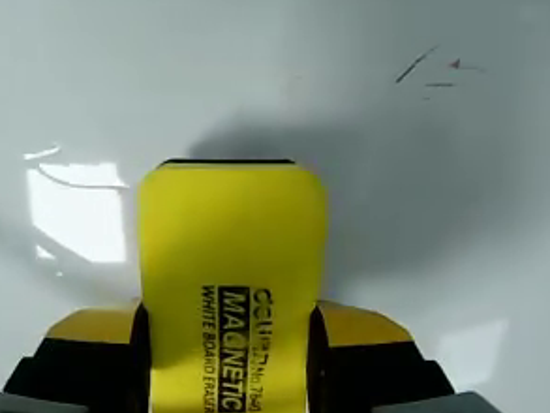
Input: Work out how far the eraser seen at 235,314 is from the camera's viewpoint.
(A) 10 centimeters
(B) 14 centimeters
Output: (A)
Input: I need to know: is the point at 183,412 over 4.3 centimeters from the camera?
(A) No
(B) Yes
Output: (B)
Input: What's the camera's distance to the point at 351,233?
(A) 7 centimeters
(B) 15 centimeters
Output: (B)
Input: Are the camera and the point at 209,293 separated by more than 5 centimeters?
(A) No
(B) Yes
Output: (B)
